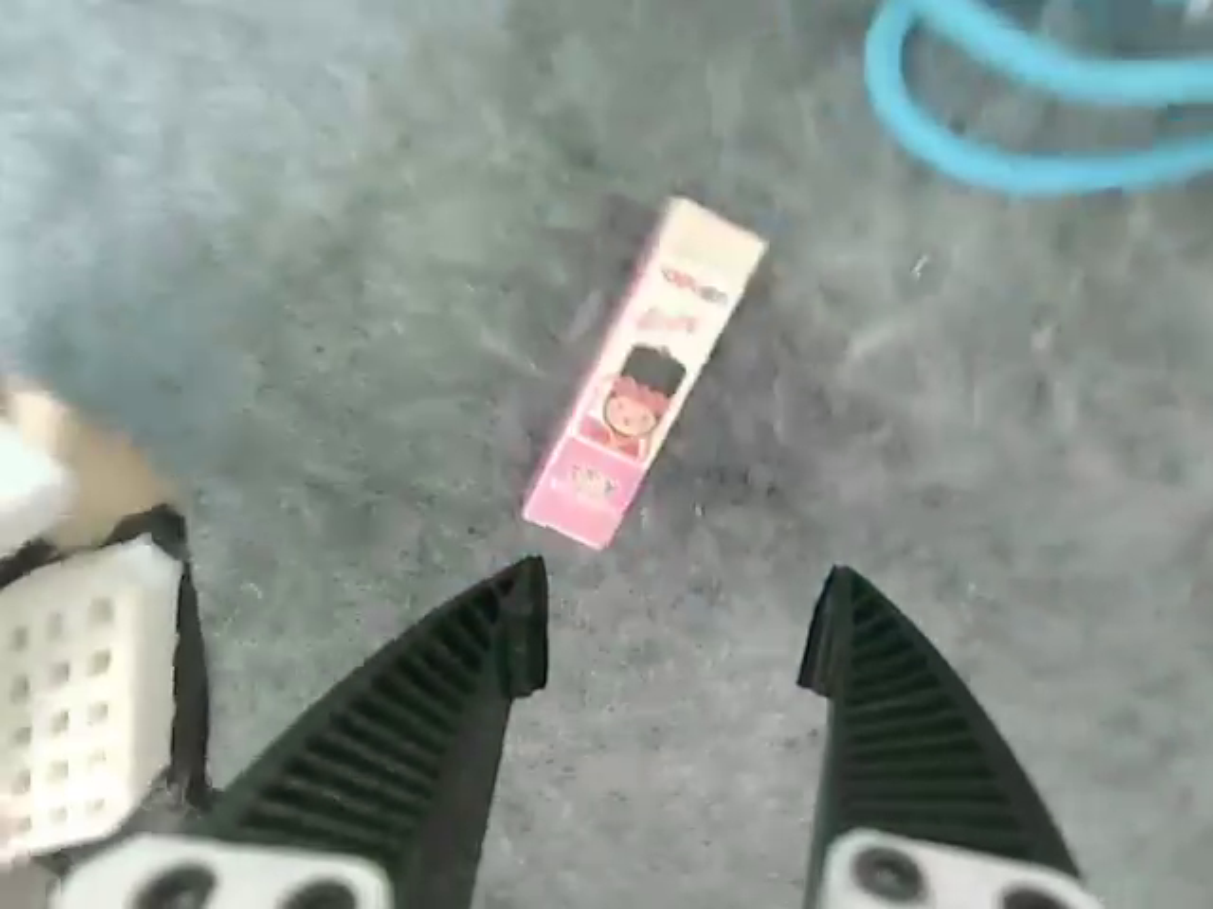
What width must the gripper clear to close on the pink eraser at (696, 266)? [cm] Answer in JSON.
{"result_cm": 1.6}
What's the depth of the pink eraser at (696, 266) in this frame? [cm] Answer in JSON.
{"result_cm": 13.4}
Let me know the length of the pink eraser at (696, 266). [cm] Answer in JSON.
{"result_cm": 5.9}
